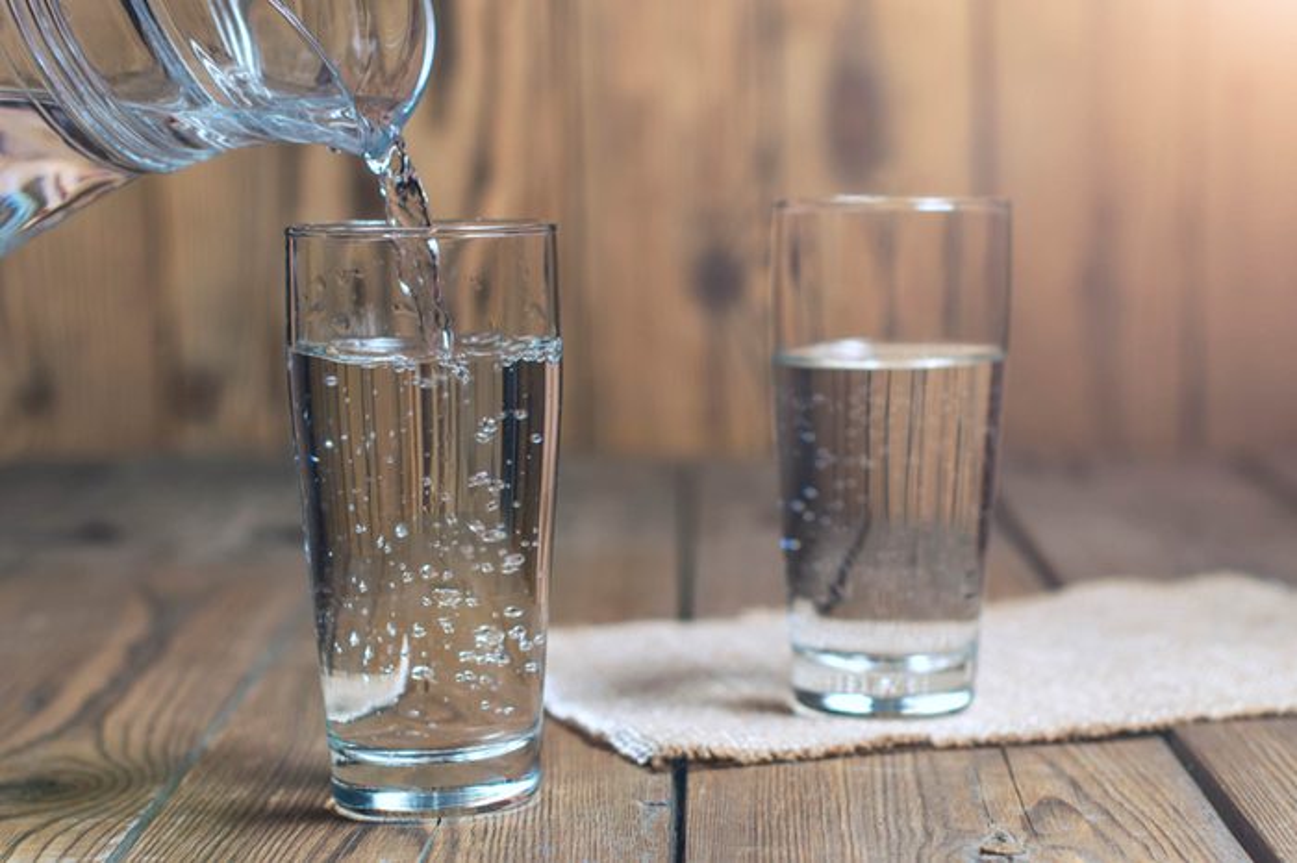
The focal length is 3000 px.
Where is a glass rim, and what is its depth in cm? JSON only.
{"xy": [427, 232], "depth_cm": 73.1}
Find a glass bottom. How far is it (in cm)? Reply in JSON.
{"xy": [434, 780], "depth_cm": 74.4}
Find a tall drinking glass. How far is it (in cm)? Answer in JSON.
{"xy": [427, 500], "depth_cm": 73.2}
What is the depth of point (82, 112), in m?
0.733
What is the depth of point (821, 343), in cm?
83.2
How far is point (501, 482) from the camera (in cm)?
73.4
